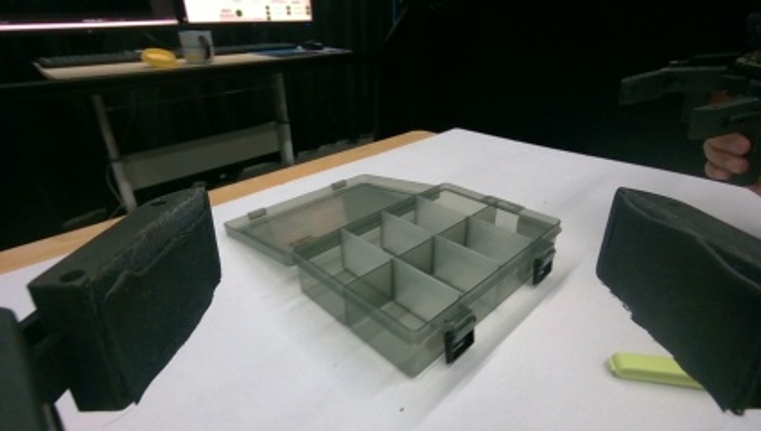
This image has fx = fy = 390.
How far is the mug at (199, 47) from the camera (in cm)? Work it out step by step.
Actual span ~ 9.4 cm
Endpoints: (182, 47), (212, 47)
Apparent span = 212 - 182 = 30 px
Depth = focal length * actual span / apparent span = 390 * 9.4 / 30 = 122.2 cm
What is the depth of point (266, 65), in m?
1.329
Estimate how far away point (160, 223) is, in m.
0.067
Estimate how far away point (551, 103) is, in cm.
105.6
